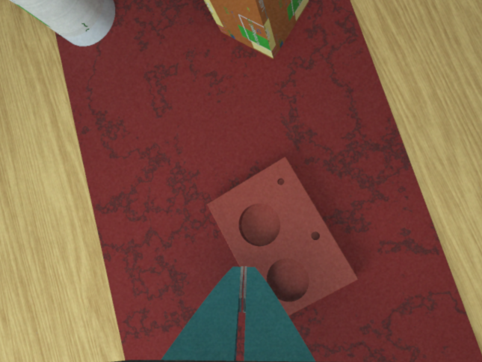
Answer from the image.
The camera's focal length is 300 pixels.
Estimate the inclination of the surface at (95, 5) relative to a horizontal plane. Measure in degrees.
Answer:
90
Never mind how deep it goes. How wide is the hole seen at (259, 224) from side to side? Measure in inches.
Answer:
1.3
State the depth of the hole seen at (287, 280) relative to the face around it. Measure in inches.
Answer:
0.2
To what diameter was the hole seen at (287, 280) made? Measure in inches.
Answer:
1.2
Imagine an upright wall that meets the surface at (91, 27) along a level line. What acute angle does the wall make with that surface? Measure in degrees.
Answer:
1
